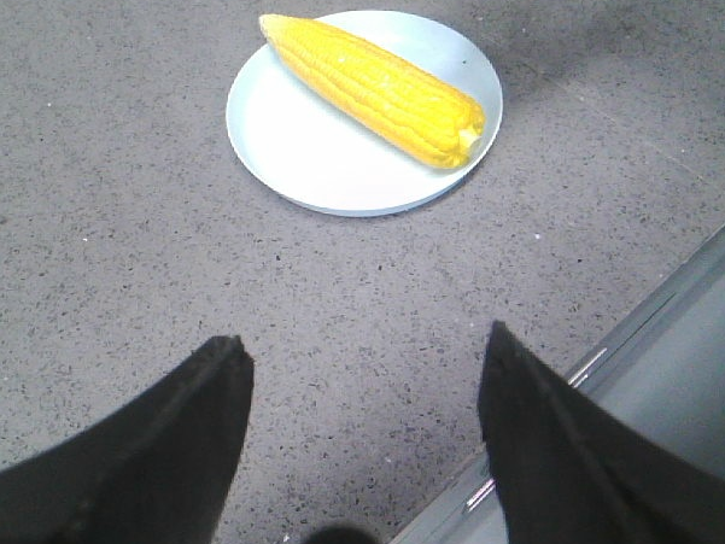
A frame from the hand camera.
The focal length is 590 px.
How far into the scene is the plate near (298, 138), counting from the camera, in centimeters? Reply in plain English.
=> From the viewpoint of this photo, the plate near (298, 138) is 39.5 centimeters away.
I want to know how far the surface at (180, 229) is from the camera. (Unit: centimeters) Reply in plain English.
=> The camera is separated from the surface at (180, 229) by 36.9 centimeters.
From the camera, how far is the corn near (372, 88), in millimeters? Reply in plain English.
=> The corn near (372, 88) lies at roughly 357 millimeters from the camera.
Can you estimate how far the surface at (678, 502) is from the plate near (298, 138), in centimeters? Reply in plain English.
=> The plate near (298, 138) and the surface at (678, 502) are 35.6 centimeters apart.
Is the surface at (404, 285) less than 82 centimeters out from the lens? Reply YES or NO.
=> YES.
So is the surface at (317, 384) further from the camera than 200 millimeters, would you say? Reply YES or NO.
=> YES.
